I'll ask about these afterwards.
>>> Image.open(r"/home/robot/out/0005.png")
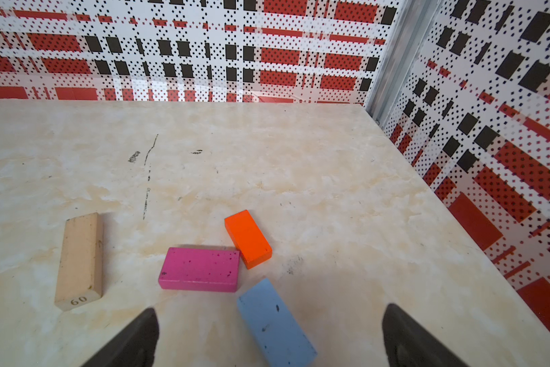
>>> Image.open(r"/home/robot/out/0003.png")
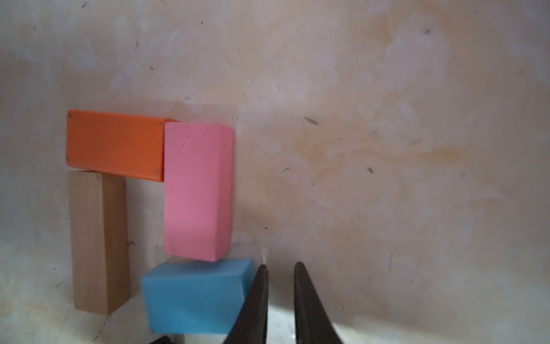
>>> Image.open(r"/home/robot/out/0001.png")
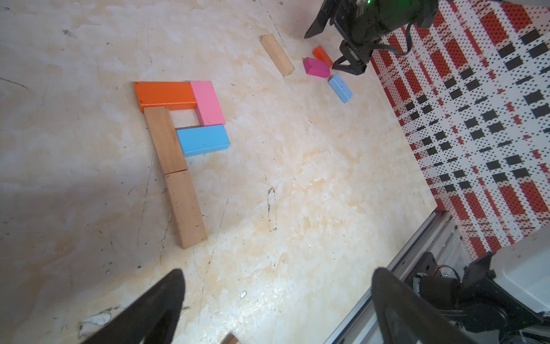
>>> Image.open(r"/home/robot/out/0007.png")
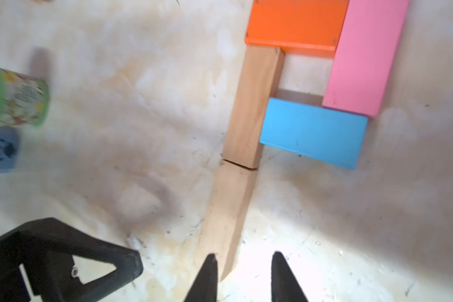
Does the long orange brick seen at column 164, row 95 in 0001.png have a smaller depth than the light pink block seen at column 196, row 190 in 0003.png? No.
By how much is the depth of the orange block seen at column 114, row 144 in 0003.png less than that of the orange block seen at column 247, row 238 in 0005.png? 4.4 inches.
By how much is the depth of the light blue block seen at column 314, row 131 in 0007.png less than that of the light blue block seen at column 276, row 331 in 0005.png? 1.1 inches.
